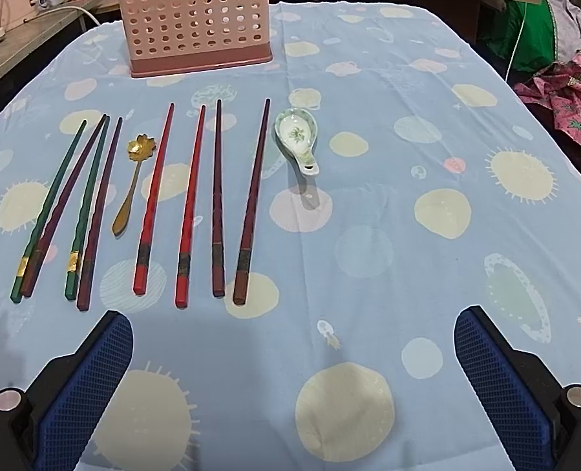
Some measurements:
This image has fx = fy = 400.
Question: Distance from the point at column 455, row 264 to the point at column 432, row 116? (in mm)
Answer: about 185 mm

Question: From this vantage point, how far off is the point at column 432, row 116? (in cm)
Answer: about 37.1 cm

